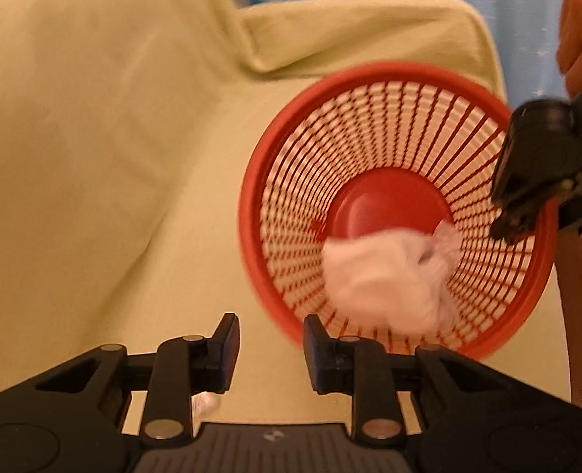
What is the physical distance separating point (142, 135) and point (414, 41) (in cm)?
55.8

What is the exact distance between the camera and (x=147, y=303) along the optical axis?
421 millimetres

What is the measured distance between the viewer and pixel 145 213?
47.8cm

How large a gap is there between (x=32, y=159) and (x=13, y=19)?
6.03 inches

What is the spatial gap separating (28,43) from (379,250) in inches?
15.02

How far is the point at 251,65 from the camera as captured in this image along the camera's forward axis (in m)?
0.75

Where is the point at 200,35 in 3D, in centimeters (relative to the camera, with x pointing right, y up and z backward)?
(-16.2, 36.6, -59.9)

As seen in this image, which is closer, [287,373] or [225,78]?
[287,373]

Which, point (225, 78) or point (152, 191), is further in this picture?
point (225, 78)

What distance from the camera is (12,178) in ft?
0.89

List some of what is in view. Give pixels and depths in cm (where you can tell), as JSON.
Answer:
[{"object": "red mesh basket", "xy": [253, 194]}, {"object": "white knitted cloth", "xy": [382, 284], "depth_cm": 24.9}]

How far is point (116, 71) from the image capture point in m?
0.40

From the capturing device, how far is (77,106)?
1.122 feet

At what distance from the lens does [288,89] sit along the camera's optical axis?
0.72 m

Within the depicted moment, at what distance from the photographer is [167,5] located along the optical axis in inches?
19.16

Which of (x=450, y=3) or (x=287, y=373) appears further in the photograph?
(x=450, y=3)

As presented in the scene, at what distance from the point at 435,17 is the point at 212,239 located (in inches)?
23.80

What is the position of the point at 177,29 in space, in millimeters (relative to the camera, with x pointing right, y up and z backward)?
(-182, 335, -521)
